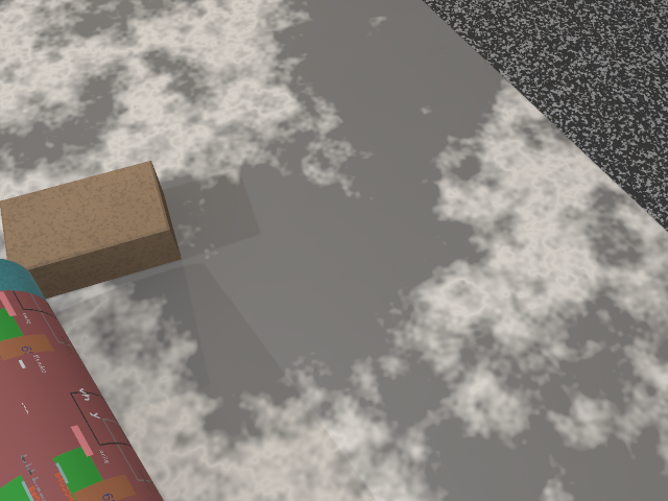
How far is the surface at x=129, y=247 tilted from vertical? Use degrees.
0

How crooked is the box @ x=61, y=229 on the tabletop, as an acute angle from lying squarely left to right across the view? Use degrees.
19

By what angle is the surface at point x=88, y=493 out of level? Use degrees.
33

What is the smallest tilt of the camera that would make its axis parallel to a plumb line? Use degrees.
30

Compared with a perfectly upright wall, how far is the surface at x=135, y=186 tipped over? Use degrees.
90

